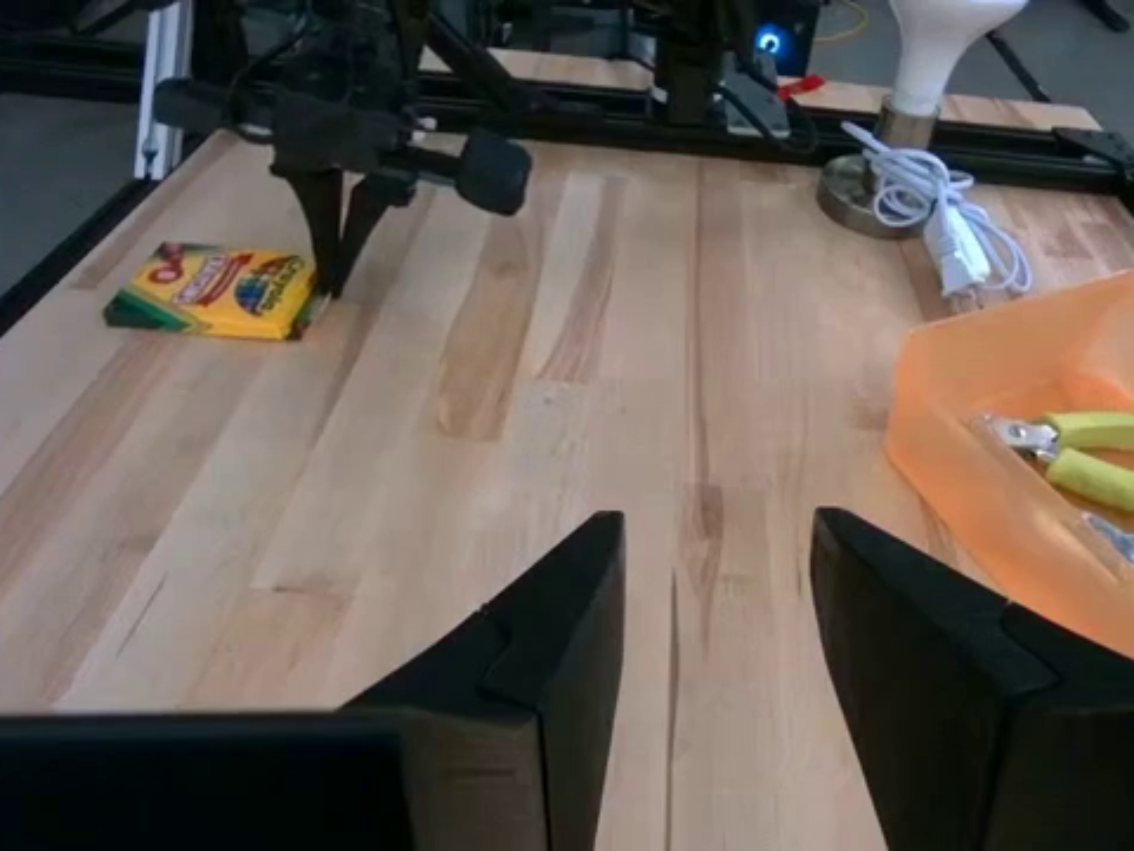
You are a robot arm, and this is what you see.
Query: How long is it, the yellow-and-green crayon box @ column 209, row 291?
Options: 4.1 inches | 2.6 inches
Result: 4.1 inches
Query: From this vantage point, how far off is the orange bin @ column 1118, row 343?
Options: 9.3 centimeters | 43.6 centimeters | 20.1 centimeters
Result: 43.6 centimeters
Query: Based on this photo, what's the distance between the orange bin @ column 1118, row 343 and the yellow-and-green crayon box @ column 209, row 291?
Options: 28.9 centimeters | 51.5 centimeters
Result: 51.5 centimeters
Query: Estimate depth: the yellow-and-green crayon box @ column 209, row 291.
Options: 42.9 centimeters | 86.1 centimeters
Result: 42.9 centimeters
